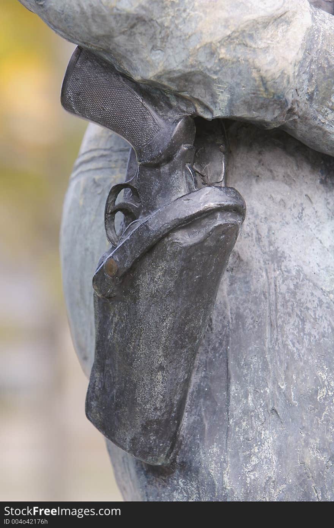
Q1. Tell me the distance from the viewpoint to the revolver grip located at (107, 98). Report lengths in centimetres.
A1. Approx. 74.4 centimetres.

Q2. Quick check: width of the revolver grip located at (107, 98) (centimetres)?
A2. Approx. 4.3 centimetres.

